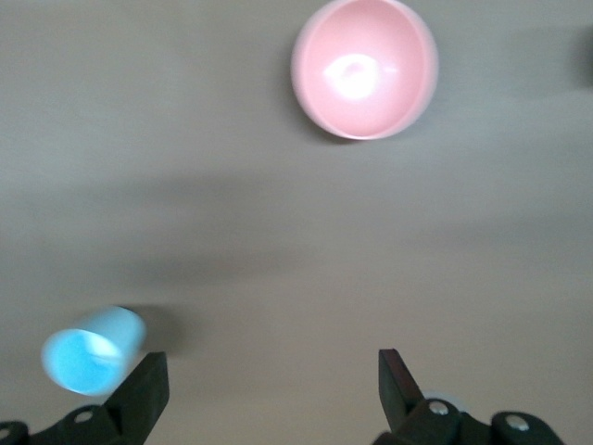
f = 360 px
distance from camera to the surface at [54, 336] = 47.3 centimeters
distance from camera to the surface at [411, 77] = 37.7 centimeters
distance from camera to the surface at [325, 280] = 46.0 centimeters
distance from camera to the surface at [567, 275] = 46.2 centimeters
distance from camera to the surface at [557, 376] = 49.3 centimeters
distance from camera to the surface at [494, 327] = 47.6 centimeters
